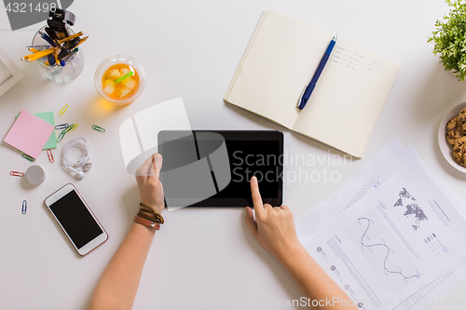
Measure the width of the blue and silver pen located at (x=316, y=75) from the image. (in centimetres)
about 1.0 centimetres
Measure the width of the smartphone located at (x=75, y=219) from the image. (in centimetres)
about 6.6 centimetres
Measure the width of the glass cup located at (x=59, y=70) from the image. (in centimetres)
about 10.1 centimetres
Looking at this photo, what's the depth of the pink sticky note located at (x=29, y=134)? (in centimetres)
about 68.4 centimetres
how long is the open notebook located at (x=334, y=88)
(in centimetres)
about 29.5 centimetres
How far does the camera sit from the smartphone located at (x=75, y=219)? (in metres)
about 0.673 metres
